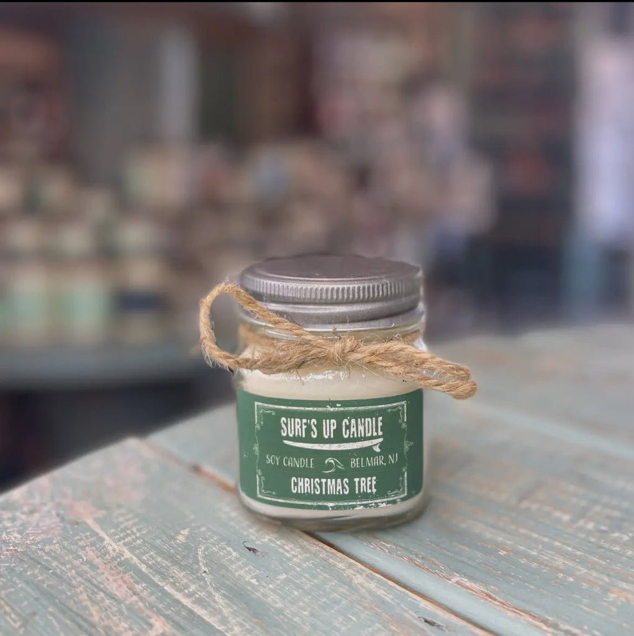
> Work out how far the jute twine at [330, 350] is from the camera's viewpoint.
Roughly 38.0 centimeters from the viewpoint.
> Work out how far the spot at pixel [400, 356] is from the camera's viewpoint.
Roughly 38.3 centimeters from the viewpoint.
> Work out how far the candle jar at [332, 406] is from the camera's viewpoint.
Roughly 38.6 centimeters from the viewpoint.
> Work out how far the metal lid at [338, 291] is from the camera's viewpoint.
Roughly 38.7 centimeters from the viewpoint.
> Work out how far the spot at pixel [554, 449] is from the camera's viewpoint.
Roughly 48.1 centimeters from the viewpoint.
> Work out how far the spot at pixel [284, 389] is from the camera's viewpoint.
Roughly 39.2 centimeters from the viewpoint.
